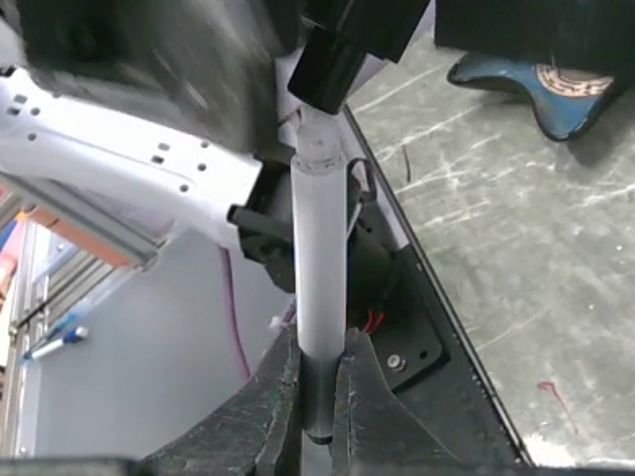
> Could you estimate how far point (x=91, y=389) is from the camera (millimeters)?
724 mm.
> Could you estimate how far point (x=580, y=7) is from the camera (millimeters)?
109 mm.
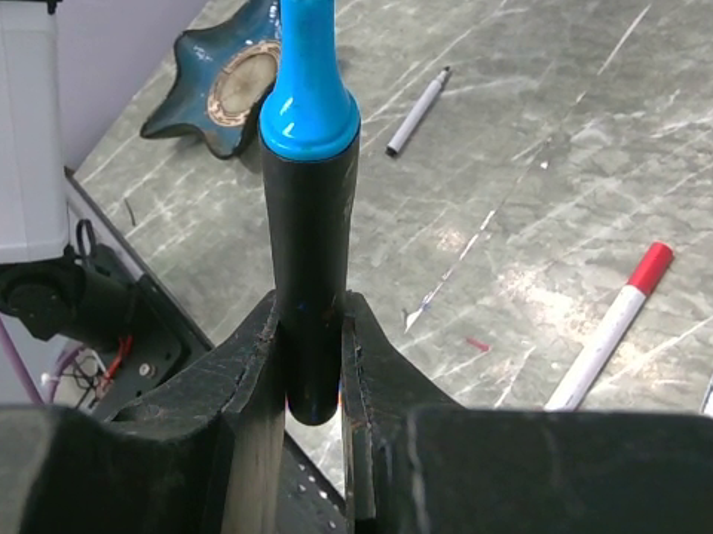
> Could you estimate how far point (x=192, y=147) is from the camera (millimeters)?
603 mm.
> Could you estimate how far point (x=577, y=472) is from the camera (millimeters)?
33 mm.
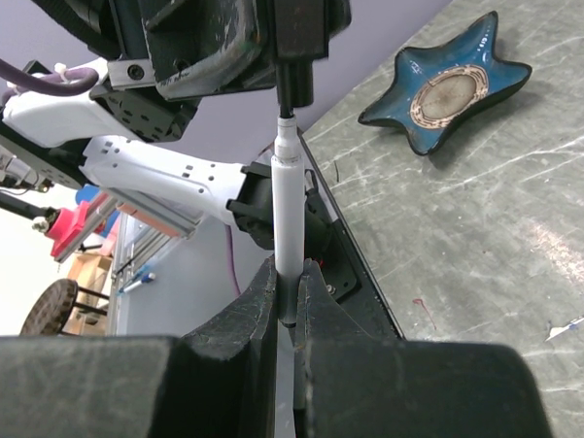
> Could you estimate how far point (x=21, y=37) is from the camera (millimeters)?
541 mm.
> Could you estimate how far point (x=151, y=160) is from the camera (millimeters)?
453 mm.
